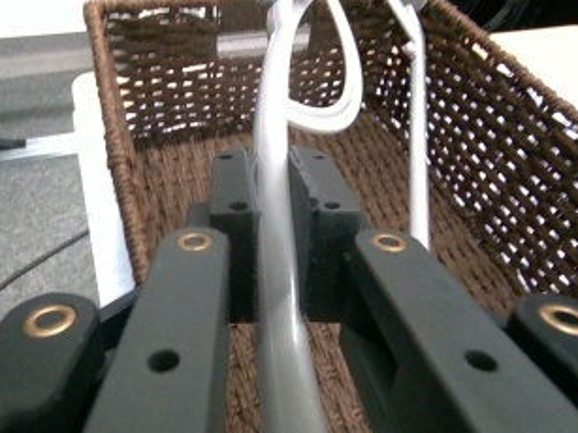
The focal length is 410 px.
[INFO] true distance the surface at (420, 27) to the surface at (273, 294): 32.6 cm
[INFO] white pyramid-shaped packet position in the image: not found
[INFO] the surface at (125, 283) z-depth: 25.6 cm
